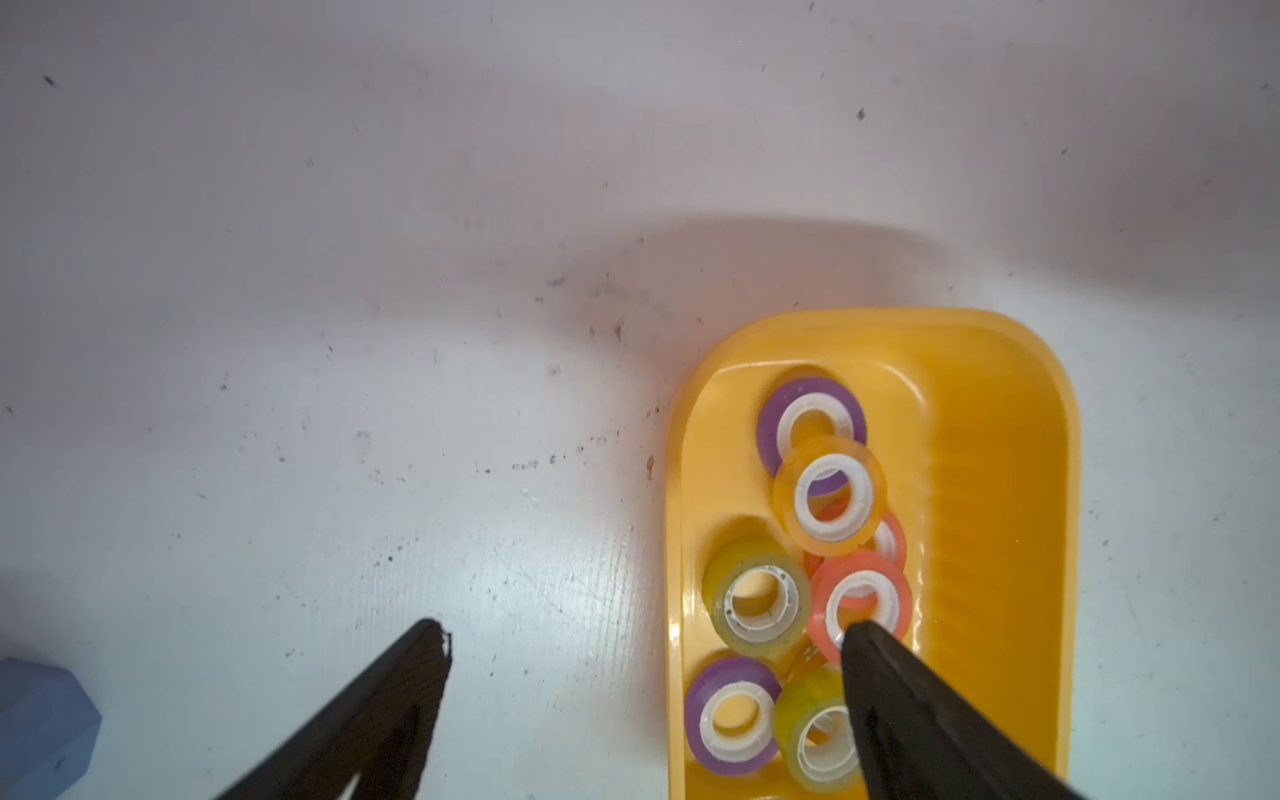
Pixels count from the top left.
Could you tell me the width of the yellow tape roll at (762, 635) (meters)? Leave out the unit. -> 0.049
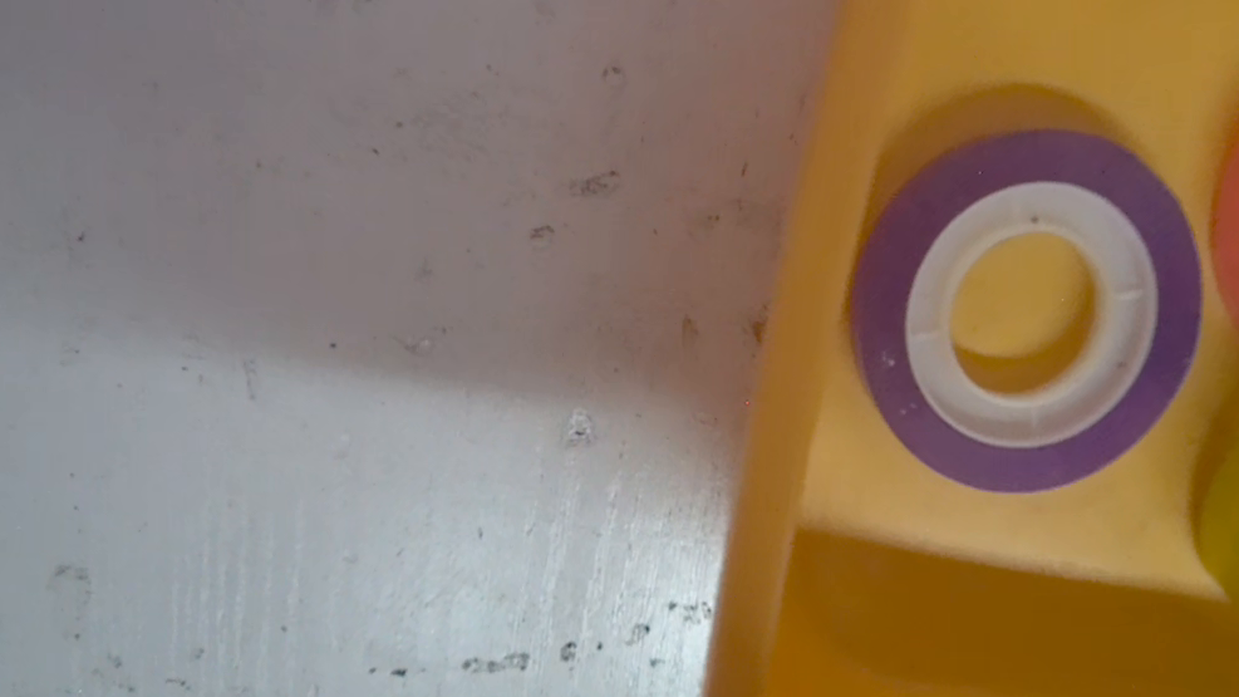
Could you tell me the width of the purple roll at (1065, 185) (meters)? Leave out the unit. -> 0.057
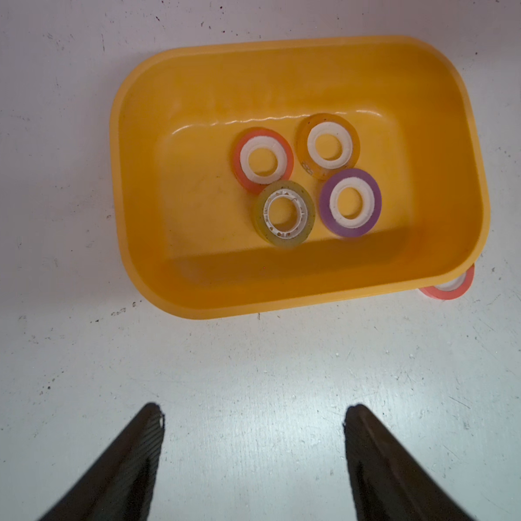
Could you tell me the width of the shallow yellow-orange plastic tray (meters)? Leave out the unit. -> 0.166
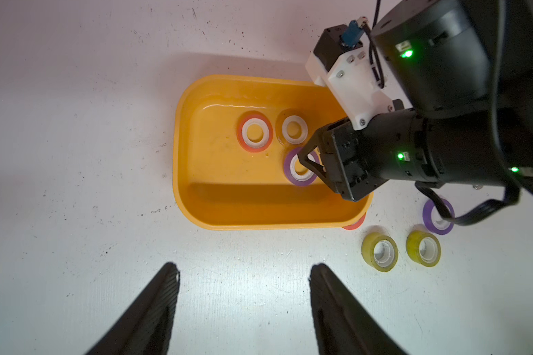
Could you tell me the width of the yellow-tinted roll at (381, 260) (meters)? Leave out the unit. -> 0.053
